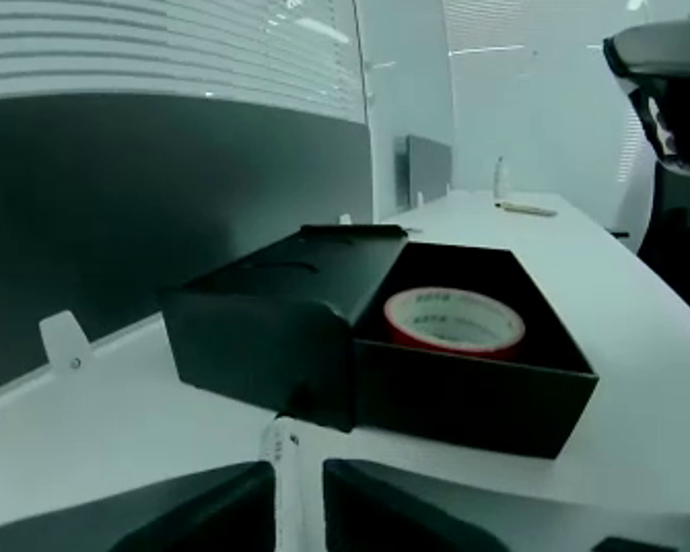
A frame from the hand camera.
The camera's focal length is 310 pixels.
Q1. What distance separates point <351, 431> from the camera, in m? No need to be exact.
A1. 0.16 m

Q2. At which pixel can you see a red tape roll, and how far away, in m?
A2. <450, 322>, 0.23 m

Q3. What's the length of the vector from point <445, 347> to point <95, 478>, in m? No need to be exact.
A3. 0.20 m

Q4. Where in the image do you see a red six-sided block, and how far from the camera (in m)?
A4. red six-sided block not visible

